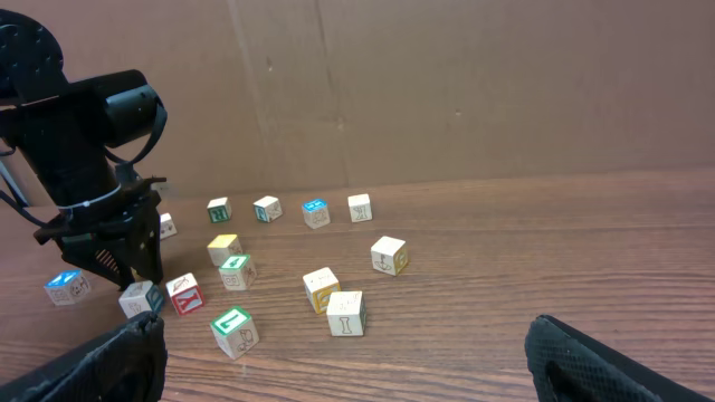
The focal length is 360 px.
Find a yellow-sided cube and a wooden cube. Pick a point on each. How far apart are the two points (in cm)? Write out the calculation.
Yellow-sided cube: at (225, 246), depth ~ 46.8 cm
Wooden cube: at (235, 331), depth ~ 32.8 cm
Gap across the image ~ 8.3 cm
Depth gap = 46.8 - 32.8 = 14.0 cm
Distance = sqrt(gap across the image**2 + depth gap**2) = sqrt(8.3**2 + 14.0**2) = 16.3 cm
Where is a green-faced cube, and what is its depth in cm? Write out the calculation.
Pixel: (237, 271)
Opposite edges: (219, 272), (256, 272)
Size in pixels = 256 - 219 = 37 px
Physical size ~ 4.2 cm
Distance from the camera = focal length * physical size / size in pixels = 360 * 4.2 / 37 = 40.9 cm
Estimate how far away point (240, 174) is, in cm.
70.4
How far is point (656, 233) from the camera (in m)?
0.40
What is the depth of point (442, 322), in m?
0.34
